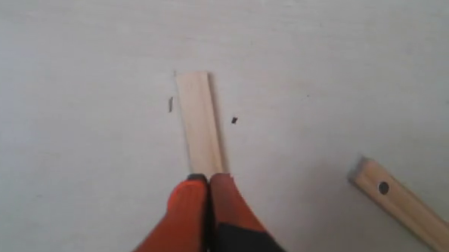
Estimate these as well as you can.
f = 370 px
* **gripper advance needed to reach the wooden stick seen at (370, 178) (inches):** 3.8
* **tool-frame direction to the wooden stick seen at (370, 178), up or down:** down
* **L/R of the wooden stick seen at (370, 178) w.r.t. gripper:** right
